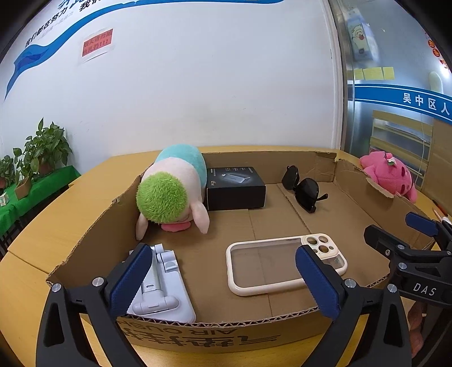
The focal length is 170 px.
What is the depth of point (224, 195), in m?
0.296
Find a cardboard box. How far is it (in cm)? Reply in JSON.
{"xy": [349, 203], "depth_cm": 31.3}
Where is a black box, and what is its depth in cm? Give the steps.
Position in the image: (233, 187)
Opposite edges: (206, 189), (265, 187)
Size in pixels = sqrt((265 - 206)**2 + (189 - 187)**2) = 59 px
True size ~ 10.1 cm
Distance from the camera = focal length * true size / size in pixels = 170 * 10.1 / 59 = 29.1 cm
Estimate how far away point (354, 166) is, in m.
0.316
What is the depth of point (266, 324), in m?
0.071
